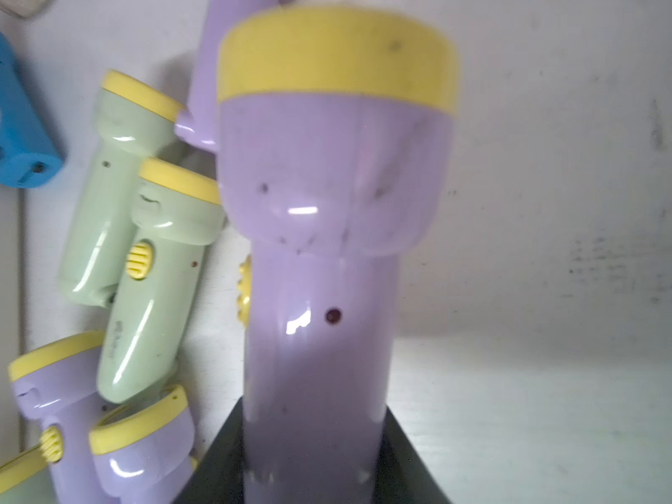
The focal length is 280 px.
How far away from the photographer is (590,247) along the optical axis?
0.451 ft

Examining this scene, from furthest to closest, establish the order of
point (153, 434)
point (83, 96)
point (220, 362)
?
point (83, 96) → point (220, 362) → point (153, 434)

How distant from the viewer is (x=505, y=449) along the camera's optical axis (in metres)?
0.140

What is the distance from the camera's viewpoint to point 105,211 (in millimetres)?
142

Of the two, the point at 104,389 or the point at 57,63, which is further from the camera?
the point at 57,63

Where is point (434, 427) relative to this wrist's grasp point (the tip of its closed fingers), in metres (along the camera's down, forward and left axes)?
(0.031, 0.050, -0.056)

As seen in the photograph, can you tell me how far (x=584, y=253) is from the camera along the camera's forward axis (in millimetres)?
138

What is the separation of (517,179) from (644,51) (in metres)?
0.070

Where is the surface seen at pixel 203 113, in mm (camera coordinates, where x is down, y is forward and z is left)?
(-64, 134, 66)

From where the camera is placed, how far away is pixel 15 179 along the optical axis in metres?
0.173

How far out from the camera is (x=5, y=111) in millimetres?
165

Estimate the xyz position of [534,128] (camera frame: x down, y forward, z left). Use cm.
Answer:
(-5.4, 14.2, -9.3)

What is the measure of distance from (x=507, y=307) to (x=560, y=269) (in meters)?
0.027

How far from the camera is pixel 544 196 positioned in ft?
0.463

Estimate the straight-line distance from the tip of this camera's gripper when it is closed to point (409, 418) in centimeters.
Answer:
7.4

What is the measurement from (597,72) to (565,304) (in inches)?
3.91

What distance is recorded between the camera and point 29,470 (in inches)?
5.87

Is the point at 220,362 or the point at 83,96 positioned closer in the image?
the point at 220,362

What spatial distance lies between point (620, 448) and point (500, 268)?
0.274ft

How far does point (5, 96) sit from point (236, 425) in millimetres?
258

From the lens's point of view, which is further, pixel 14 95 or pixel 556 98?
pixel 14 95

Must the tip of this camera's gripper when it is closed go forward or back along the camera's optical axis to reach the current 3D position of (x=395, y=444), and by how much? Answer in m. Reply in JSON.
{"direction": "back", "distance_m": 0.021}

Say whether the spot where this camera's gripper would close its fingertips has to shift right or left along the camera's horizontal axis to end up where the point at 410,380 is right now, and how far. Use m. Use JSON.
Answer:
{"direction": "right", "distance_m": 0.045}

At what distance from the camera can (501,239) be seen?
143 millimetres

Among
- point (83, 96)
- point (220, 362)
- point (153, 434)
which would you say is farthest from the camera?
point (83, 96)

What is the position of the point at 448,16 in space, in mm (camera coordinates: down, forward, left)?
(-113, 150, -57)

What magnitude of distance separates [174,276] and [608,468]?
212 mm
